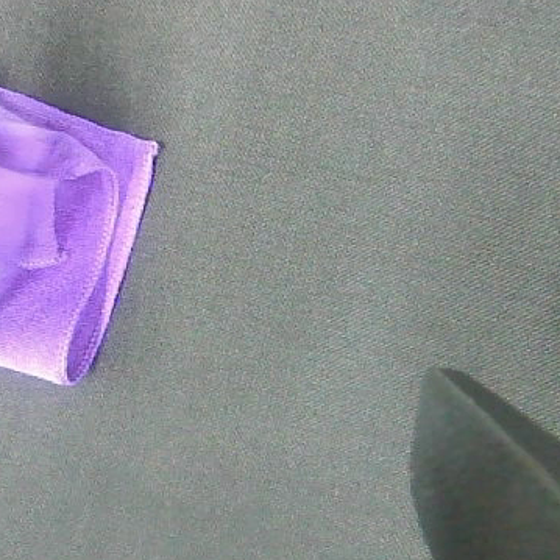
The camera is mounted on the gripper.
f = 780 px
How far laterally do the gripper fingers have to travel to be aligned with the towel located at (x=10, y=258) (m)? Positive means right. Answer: -0.083
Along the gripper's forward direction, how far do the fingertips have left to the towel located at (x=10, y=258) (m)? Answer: 0.243
